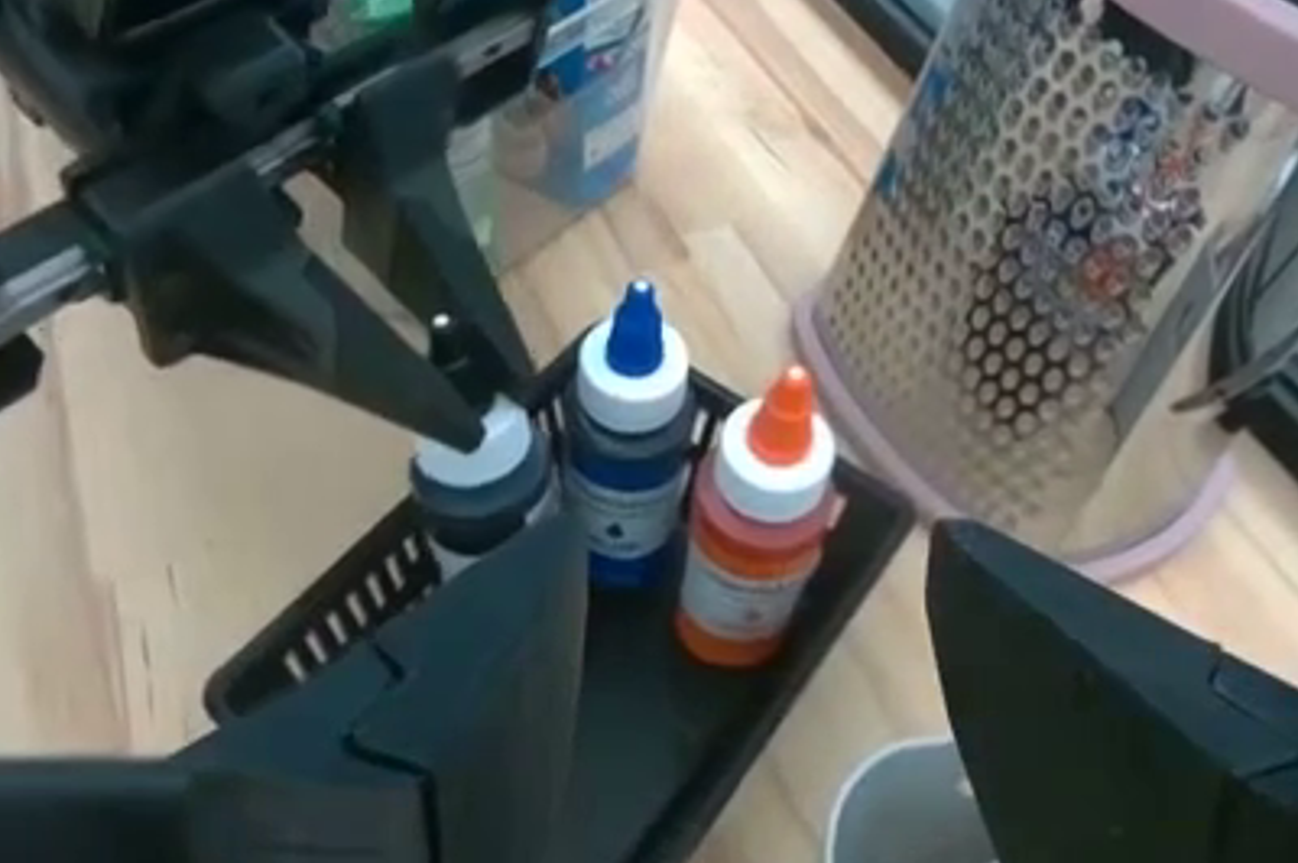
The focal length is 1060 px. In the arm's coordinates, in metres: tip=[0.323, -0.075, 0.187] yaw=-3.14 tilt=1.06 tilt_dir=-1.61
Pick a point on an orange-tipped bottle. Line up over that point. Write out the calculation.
Orange-tipped bottle: at (754, 536)
Spot straight below the gripper: below the image
Offset right in the image ≈ 0.017 m
Offset up in the image ≈ 0.079 m
Image right, in the arm's axes = (cos(yaw), sin(yaw)) = (cos(-3.14), sin(-3.14)) = (-1.000, -0.002)
Image up, in the arm's axes = (-sin(yaw), cos(yaw)) = (0.002, -1.000)
Move = offset right × image right + offset up × image up = 0.017 × (-1.000, -0.002) + 0.079 × (0.002, -1.000) = (-0.017, -0.079) m
Goal = tip + move = (0.323, -0.075) + (-0.017, -0.079) = (0.306, -0.154) m
Length of the move = √((-0.017)² + (-0.079)²) = 0.081 m
Already lined up (within 0.02 m)? 0.081 ≥ 0.02, so no
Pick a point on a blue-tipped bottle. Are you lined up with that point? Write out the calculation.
Blue-tipped bottle: at (621, 446)
Spot straight below the gripper: below the image
Offset right in the image ≈ -0.016 m
Offset up in the image ≈ 0.101 m
Image right, in the arm's axes = (cos(yaw), sin(yaw)) = (cos(-3.14), sin(-3.14)) = (-1.000, -0.002)
Image up, in the arm's axes = (-sin(yaw), cos(yaw)) = (0.002, -1.000)
Move = offset right × image right + offset up × image up = -0.016 × (-1.000, -0.002) + 0.101 × (0.002, -1.000) = (0.016, -0.101) m
Goal = tip + move = (0.323, -0.075) + (0.016, -0.101) = (0.339, -0.176) m
Length of the move = √(0.016² + (-0.101)²) = 0.102 m
Lined up (within 0.02 m)? 0.102 ≥ 0.02, so no
